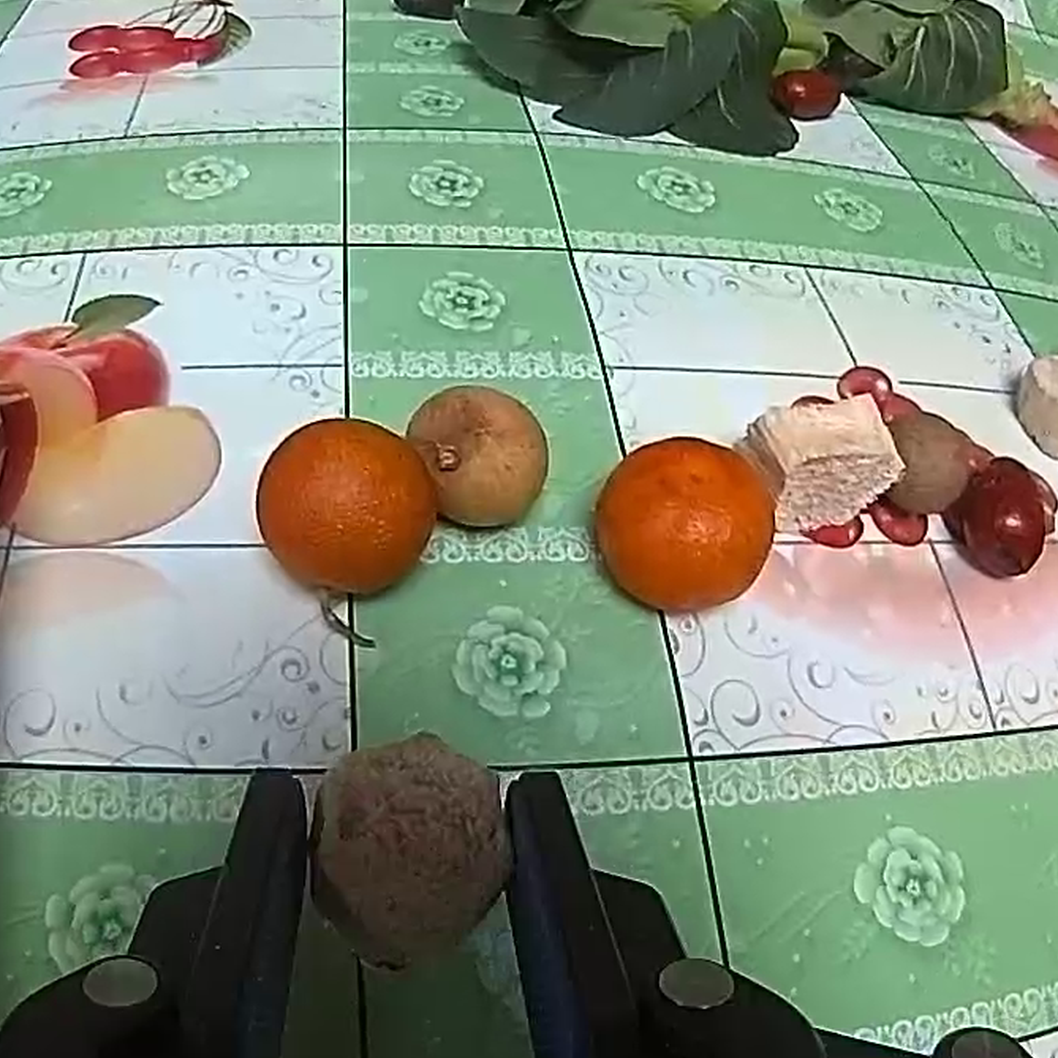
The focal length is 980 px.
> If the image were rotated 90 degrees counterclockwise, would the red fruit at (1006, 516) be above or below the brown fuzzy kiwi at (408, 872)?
above
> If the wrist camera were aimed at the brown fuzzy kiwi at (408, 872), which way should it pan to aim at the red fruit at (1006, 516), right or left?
right
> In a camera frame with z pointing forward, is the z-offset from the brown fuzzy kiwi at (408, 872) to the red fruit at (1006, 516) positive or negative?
positive
